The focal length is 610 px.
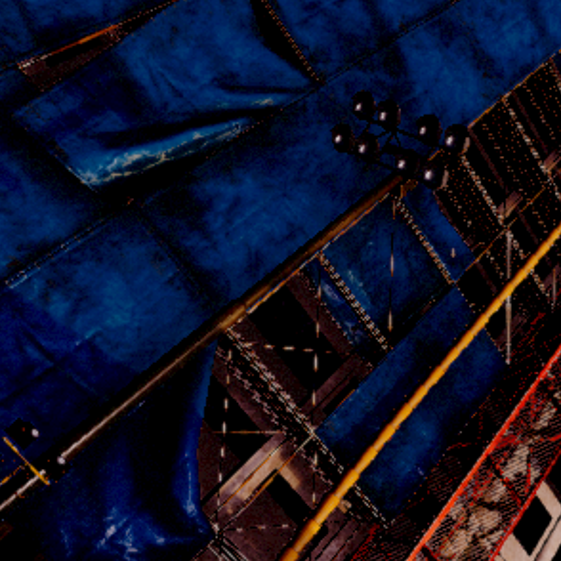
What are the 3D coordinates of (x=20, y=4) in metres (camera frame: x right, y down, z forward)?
(-6.18, -6.54, 17.35)

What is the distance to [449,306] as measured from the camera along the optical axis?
2145cm

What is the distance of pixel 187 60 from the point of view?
1877cm

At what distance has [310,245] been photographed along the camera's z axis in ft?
39.4

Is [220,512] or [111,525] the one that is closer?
[111,525]

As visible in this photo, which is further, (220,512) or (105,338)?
(220,512)

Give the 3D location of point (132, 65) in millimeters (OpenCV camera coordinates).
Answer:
(-3719, -5475, 17962)

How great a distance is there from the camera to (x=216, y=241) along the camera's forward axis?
1802 cm

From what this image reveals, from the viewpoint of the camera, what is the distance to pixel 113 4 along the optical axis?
60.7 ft

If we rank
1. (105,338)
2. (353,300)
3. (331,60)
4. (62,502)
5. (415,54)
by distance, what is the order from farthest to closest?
1. (415,54)
2. (331,60)
3. (353,300)
4. (105,338)
5. (62,502)

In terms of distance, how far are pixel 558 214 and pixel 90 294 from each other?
20188mm

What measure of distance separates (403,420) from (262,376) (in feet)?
16.2

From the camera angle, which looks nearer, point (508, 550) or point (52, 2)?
point (52, 2)

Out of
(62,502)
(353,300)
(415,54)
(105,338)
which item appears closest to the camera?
(62,502)

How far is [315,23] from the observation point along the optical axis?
21.7m

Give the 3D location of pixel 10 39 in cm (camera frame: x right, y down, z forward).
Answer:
(-633, -563, 1701)

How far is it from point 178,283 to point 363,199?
6.42 meters

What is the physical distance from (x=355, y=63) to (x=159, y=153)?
8.36 meters

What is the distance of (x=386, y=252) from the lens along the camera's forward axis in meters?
21.3

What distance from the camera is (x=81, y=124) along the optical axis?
16.8 meters

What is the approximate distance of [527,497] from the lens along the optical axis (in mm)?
19599

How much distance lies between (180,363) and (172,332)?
21.7 feet

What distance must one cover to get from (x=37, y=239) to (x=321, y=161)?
29.1ft
